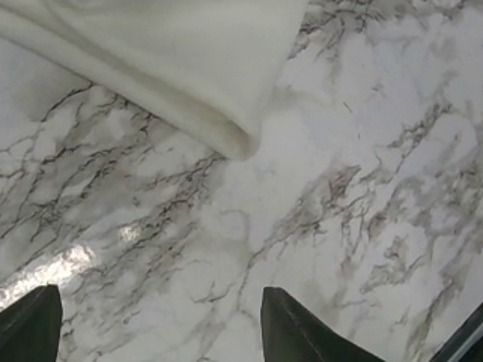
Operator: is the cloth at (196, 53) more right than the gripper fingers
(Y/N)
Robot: Y.
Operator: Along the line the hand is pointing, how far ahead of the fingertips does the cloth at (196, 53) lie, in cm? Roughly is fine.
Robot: 21
